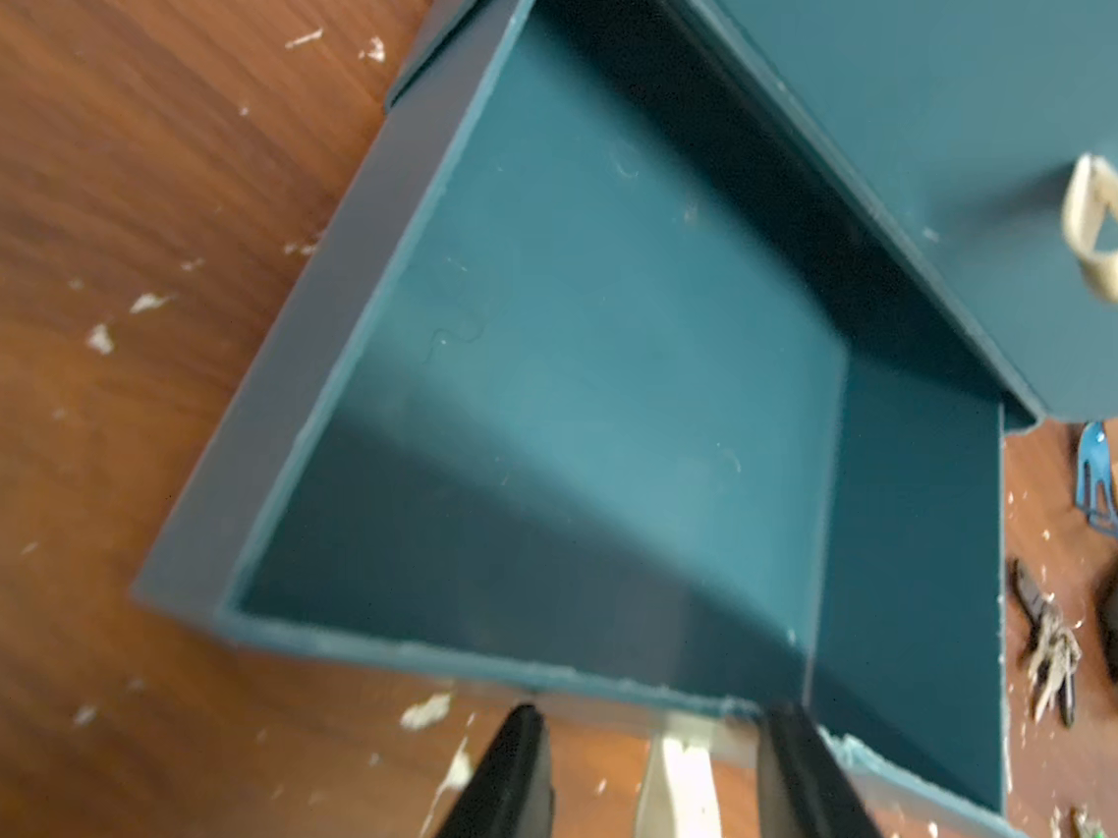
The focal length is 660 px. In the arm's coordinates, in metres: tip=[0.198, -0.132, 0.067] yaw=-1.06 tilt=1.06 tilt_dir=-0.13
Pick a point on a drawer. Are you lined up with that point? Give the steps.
Drawer: at (623, 363)
Where the gripper would land if it went straight down: (440, 671)
Gap right in the picture ≈ 0.042 m
Gap up in the picture ≈ 0.066 m
Picture right, in the arm's axes = (cos(yaw), sin(yaw)) = (cos(-1.06), sin(-1.06)) = (0.489, -0.872)
Picture up, in the arm's axes = (-sin(yaw), cos(yaw)) = (0.872, 0.489)
Move = gap right * picture right + gap up * picture up = 0.042 * (0.489, -0.872) + 0.066 * (0.872, 0.489) = (0.078, -0.004) m
New position = tip + move = (0.198, -0.132) + (0.078, -0.004) = (0.276, -0.136) m
Length of the move = sqrt(0.078^2 + (-0.004)^2) = 0.078 m
Lined up (within 0.02 m)? 0.078 >= 0.02, so no
